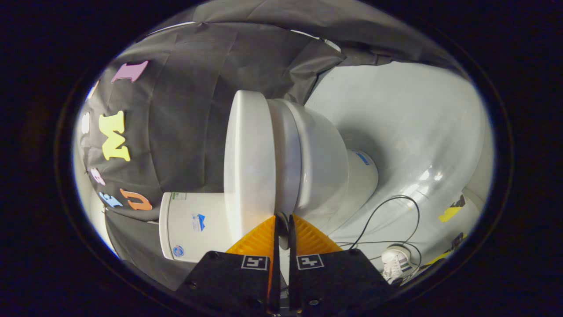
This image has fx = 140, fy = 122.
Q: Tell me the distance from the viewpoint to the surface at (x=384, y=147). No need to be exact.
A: 44 cm
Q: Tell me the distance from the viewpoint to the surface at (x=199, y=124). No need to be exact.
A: 78 cm
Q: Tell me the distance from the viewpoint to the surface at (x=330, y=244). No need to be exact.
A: 9 cm
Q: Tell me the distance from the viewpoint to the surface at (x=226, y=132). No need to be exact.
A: 92 cm
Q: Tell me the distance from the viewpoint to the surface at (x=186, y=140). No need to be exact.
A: 77 cm
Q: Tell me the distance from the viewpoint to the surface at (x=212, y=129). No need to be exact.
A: 85 cm
